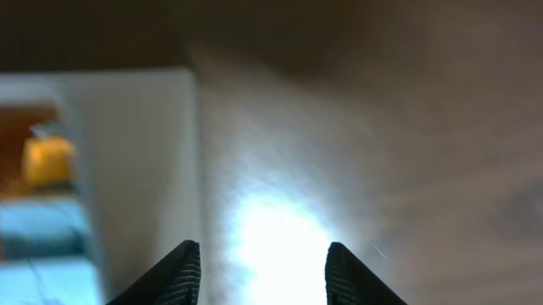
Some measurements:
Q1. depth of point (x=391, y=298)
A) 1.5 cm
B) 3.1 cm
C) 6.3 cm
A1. C

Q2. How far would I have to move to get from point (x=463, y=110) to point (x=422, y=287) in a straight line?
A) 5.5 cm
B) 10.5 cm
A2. B

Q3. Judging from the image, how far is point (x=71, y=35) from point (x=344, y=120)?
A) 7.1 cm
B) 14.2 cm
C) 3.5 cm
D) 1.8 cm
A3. B

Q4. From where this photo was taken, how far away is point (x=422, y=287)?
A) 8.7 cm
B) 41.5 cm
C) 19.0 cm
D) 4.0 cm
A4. C

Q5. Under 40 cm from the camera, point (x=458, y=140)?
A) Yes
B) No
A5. A

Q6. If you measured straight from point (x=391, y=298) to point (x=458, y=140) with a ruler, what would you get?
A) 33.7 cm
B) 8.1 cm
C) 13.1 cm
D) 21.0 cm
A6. C

